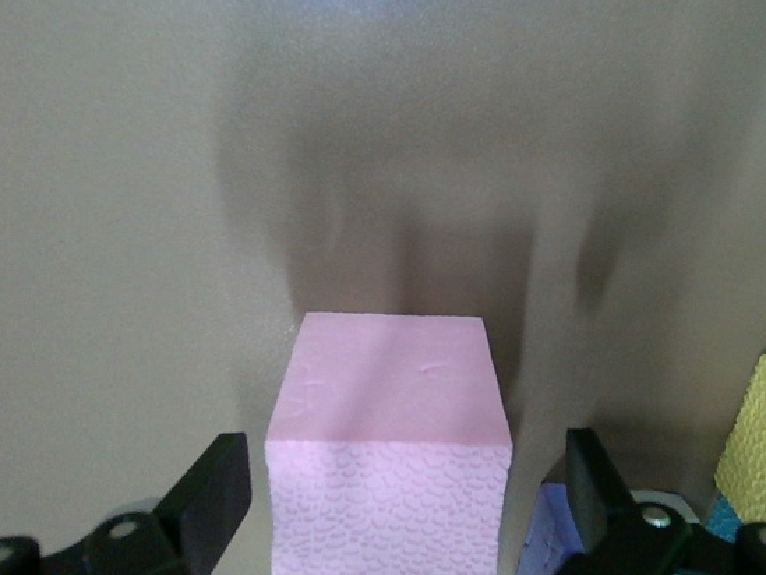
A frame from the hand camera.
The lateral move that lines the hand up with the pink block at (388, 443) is 0.3 cm to the left.
